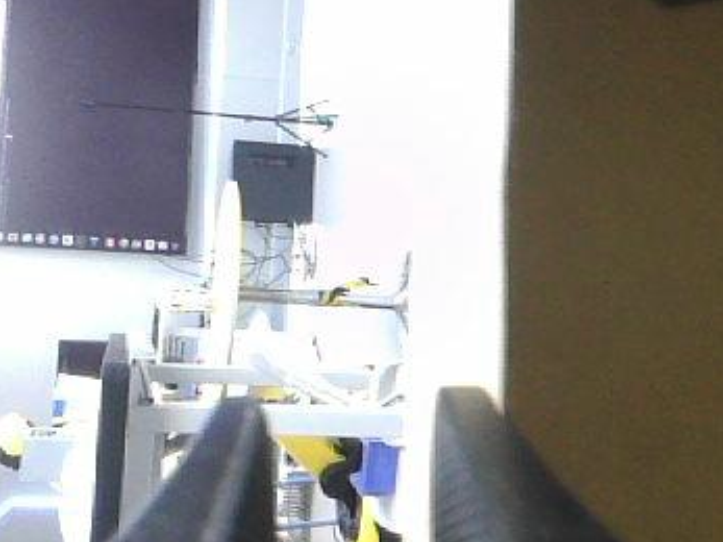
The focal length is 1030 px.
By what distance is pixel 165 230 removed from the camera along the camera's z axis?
4.526 m

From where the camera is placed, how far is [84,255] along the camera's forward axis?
14.801 feet

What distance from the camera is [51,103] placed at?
440.1 cm

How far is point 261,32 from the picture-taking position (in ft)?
15.030

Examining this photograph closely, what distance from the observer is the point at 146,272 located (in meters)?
4.562

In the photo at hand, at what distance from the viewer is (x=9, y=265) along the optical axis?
446.5cm

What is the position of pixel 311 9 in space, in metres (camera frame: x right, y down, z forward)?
(-0.227, -1.190, 4.605)

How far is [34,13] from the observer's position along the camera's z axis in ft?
14.310

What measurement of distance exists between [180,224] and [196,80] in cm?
64.5

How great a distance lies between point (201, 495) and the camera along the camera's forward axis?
93 millimetres

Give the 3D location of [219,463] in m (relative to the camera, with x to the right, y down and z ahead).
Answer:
(-0.013, 0.018, 0.098)

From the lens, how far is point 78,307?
4530 millimetres

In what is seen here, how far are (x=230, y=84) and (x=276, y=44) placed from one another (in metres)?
0.278

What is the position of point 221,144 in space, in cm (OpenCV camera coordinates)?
(-62.7, -56.7, 457.7)
